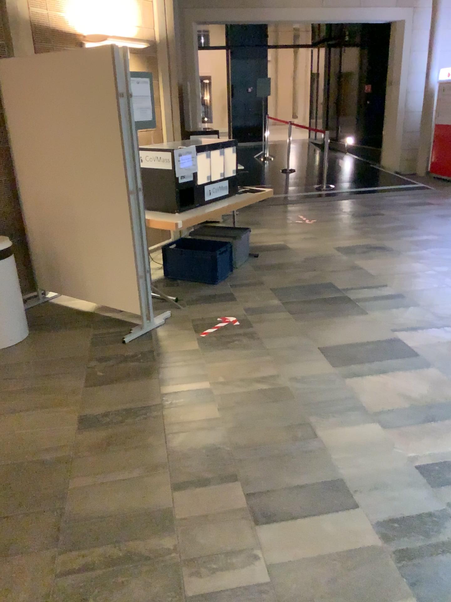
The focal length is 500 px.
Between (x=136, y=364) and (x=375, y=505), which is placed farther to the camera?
(x=136, y=364)

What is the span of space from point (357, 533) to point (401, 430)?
2.44ft

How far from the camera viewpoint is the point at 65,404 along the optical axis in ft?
9.36

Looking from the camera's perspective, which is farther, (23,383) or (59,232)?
(59,232)

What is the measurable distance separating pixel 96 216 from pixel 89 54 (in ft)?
3.49

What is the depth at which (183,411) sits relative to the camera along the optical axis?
275 centimetres

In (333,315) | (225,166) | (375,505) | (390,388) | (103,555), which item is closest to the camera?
(103,555)

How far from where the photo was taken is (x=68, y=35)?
432 cm

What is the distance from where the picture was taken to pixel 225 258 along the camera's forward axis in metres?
4.85

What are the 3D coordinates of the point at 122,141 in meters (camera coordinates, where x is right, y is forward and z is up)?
(-0.67, 3.24, 1.00)

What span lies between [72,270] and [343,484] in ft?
8.92

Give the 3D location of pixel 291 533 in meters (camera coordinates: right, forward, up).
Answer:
(0.26, 1.93, -0.93)

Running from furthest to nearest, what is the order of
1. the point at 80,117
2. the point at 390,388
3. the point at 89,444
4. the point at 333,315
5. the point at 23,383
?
1. the point at 333,315
2. the point at 80,117
3. the point at 23,383
4. the point at 390,388
5. the point at 89,444

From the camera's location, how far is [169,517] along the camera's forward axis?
2029 millimetres

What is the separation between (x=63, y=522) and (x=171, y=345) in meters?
1.61

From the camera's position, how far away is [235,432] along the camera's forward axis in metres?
2.55

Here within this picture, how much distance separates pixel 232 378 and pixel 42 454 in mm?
1159

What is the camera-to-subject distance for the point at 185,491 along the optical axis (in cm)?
216

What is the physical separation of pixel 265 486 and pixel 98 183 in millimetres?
2351

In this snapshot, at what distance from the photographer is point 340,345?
134 inches

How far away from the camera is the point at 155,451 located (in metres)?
2.43

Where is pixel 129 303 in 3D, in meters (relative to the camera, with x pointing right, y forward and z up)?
(-0.71, 3.70, -0.07)

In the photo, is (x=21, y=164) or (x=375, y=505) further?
(x=21, y=164)
